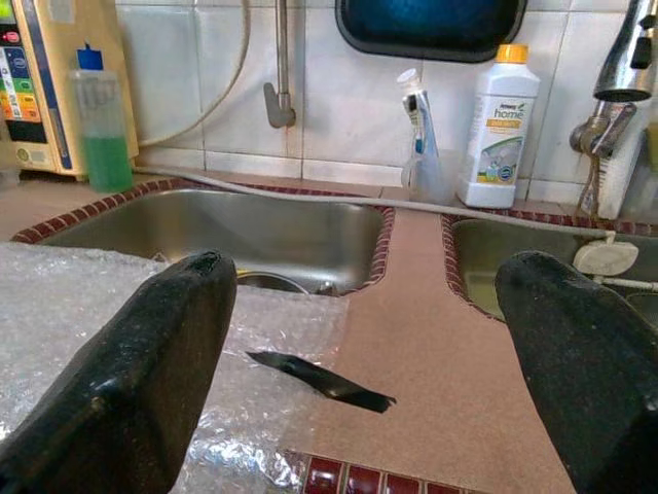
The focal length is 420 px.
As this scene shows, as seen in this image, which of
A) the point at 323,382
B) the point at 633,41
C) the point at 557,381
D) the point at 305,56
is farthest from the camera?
the point at 305,56

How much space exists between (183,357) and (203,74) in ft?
2.458

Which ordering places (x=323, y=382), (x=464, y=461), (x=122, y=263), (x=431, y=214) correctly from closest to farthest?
(x=464, y=461) < (x=323, y=382) < (x=122, y=263) < (x=431, y=214)

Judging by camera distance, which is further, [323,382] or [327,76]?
[327,76]

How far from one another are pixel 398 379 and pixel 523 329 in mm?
192

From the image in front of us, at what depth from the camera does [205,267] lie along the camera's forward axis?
0.271 feet

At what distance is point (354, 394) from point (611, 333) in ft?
0.667

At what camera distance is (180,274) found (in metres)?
0.077

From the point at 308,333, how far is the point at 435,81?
0.513 meters

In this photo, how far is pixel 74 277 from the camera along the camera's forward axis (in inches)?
13.22

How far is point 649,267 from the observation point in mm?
587

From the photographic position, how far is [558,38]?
592 millimetres

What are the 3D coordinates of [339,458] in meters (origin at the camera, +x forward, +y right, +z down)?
(0.212, 0.006, 0.114)

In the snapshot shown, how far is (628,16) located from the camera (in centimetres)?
41.2

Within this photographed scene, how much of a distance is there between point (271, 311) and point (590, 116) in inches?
22.35

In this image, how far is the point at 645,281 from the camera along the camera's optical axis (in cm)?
59.2

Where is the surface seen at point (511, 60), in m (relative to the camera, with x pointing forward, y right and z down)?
(0.566, 0.254, -0.248)

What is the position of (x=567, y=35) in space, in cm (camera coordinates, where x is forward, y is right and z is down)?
(58.8, 34.5, -29.4)

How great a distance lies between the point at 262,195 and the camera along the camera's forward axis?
67.9 centimetres

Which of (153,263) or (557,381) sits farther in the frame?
(153,263)

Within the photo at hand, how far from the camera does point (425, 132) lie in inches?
22.77

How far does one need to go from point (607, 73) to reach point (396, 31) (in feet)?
0.964
